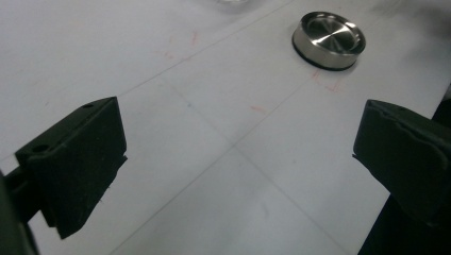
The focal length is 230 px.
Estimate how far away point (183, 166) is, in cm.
16.2
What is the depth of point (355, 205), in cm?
16.4
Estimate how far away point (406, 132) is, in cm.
6.6
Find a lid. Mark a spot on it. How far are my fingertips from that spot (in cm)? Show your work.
Where the fingertips would meet: pixel (235, 117), depth: about 10.8 cm
Lid: pixel (328, 33), depth: about 24.0 cm
Forward = object depth - fingertip depth = 24.0 - 10.8 = 13.2 cm
Right of the fingertips: about 10.3 cm
Down from the fingertips: about -9.4 cm
Total distance = sqrt(forward^2 + right^2 + down^2) = sqrt(13.2^2 + 10.3^2 + (-9.4)^2) = 19.2 cm
